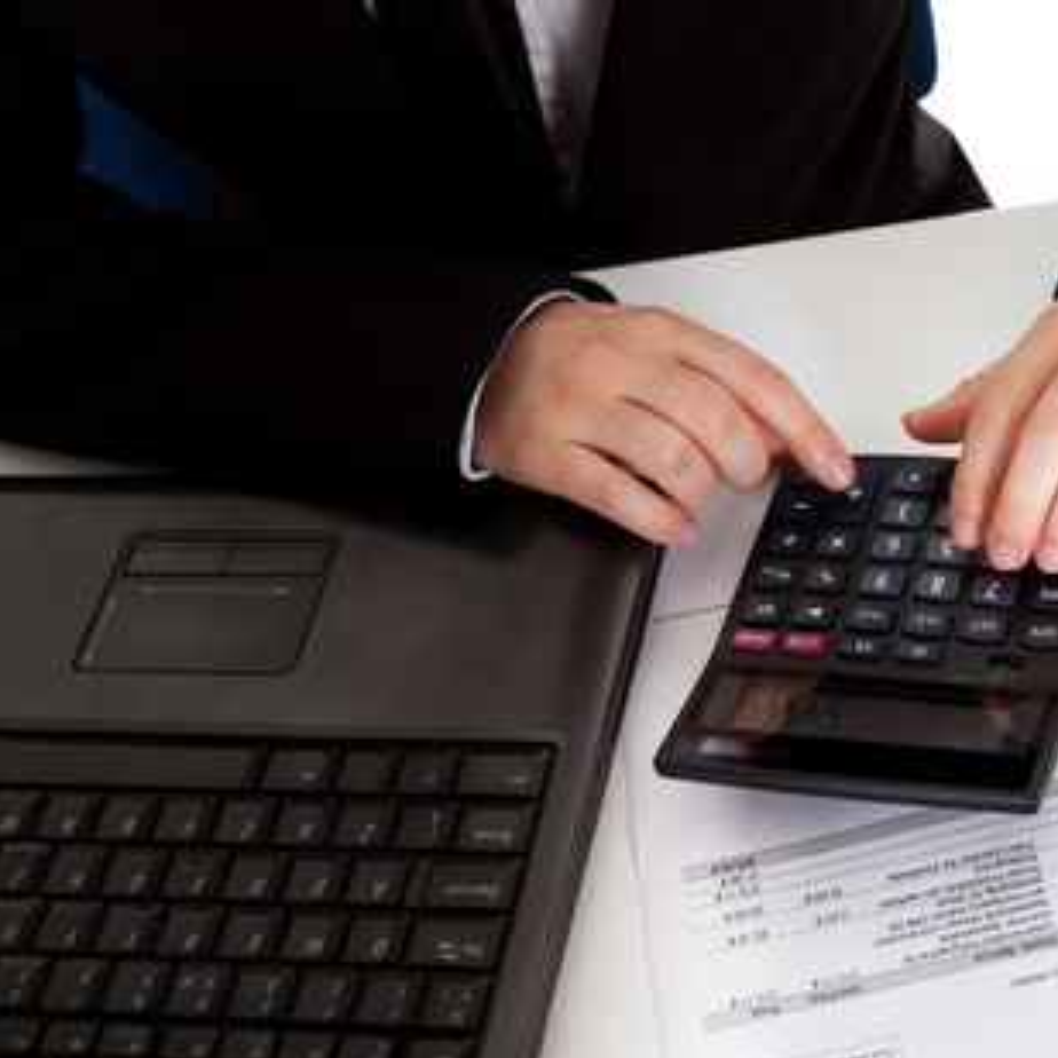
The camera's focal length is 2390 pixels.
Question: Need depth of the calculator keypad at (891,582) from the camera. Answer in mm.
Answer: Looks like 713 mm.

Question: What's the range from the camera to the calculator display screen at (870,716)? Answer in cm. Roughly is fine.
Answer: I'd estimate 68 cm.

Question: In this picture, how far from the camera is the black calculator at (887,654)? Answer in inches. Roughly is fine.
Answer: 27 in from the camera.

